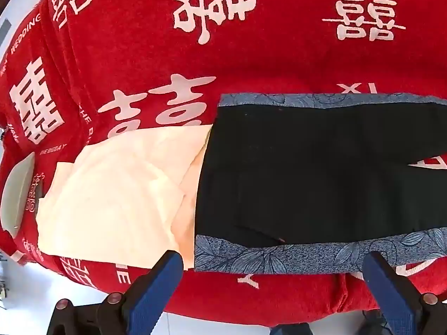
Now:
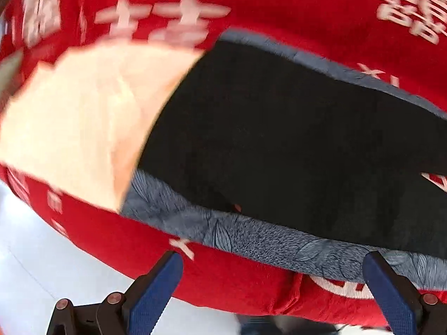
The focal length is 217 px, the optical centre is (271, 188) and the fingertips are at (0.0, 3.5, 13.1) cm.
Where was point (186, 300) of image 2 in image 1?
[259, 322]
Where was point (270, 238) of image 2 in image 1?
[312, 254]
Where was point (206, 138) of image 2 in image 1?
[241, 196]
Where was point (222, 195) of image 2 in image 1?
[267, 235]
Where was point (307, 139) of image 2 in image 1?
[316, 170]
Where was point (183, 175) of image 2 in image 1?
[234, 229]
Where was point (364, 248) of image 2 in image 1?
[385, 239]
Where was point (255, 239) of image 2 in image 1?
[301, 258]
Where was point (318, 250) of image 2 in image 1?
[350, 252]
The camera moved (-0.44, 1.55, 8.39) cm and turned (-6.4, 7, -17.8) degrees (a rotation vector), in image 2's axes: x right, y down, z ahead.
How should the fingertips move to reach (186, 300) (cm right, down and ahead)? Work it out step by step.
Match in image 1: (259, 322)
Lens distortion: too large to triangulate
Depth by eye ≈ 29.6 cm
Right of the camera ≈ -13.6 cm
Down from the camera ≈ 17.8 cm
Offset = (right, down, depth) - fingertips = (-13.6, 17.8, 29.6) - (0.0, 3.5, 13.1) = (-13.6, 14.3, 16.5) cm
Would closing now pinch that exact spot? no
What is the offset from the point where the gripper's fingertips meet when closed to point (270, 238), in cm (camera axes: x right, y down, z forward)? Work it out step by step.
Match in image 1: (312, 254)
Lens distortion: small
Corrected for the turn = (312, 254) rotated by (6.4, -7, 17.8) degrees = (267, 233)
Parallax in y = 233 - 238 = -5 px, too small to triangulate
Depth by eye ≈ 25.1 cm
Right of the camera = (x - centre x) * depth / focal length = (270 - 271) * 25.1 / 217 = -0.1 cm
Down from the camera = (y - centre y) * depth / focal length = (238 - 188) * 25.1 / 217 = 5.8 cm
Offset = (right, down, depth) - fingertips = (-0.1, 5.8, 25.1) - (0.0, 3.5, 13.1) = (-0.1, 2.3, 12.0) cm
Would closing now pinch that exact spot? no
